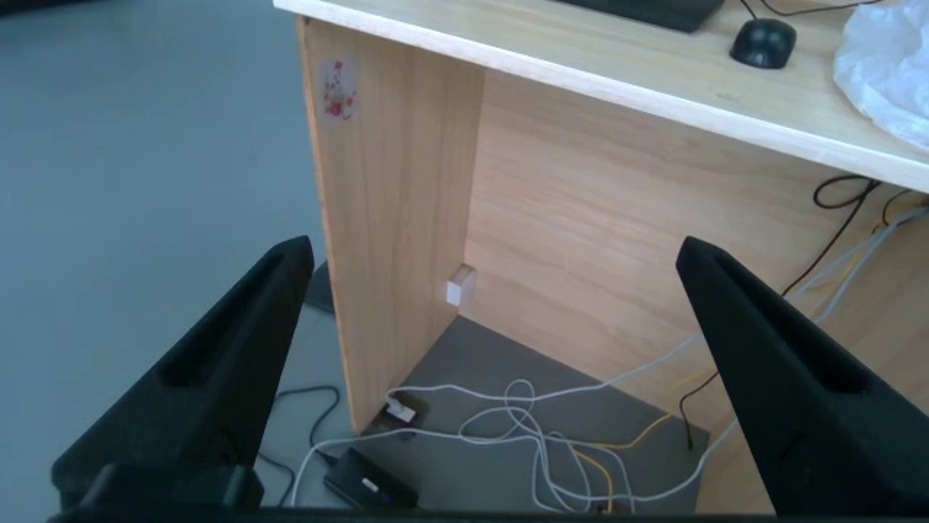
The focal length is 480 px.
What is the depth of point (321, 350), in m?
1.31
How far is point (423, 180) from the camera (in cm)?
87.0
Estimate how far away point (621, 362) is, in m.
1.19
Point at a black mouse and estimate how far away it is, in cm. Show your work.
Pixel: (762, 48)
Endpoints: (739, 33), (790, 53)
Size in the image = sqrt((790 - 739)^2 + (53 - 33)^2) = 55 px
Physical size ≈ 5.0 cm
Distance = focal length * physical size / size in the image = 480 * 5.0 / 55 = 43.6 cm
